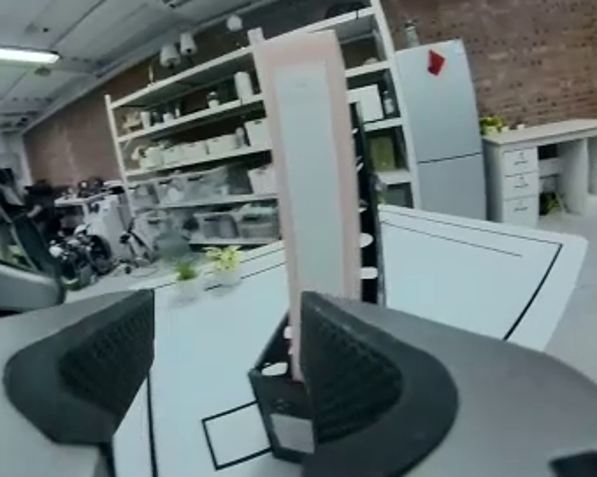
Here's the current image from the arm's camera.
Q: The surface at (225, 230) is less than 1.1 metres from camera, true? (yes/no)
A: No.
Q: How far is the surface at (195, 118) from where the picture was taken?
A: Roughly 2.16 metres.
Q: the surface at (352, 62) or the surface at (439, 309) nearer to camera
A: The surface at (439, 309) is closer.
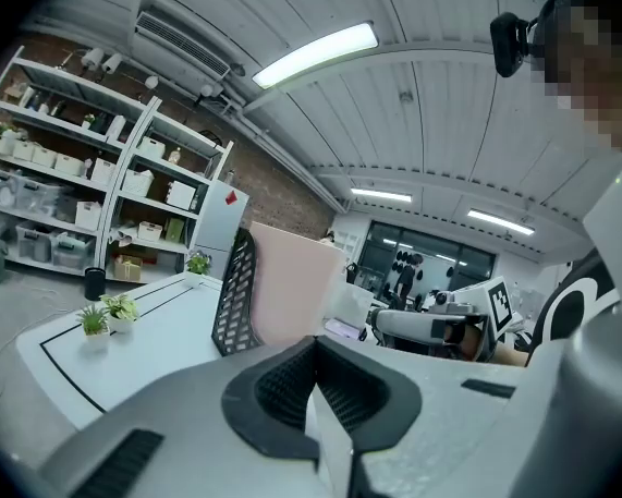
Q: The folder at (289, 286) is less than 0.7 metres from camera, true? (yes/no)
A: Yes.
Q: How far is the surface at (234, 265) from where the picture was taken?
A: Roughly 0.36 metres.
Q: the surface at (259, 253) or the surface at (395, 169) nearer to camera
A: The surface at (259, 253) is closer.
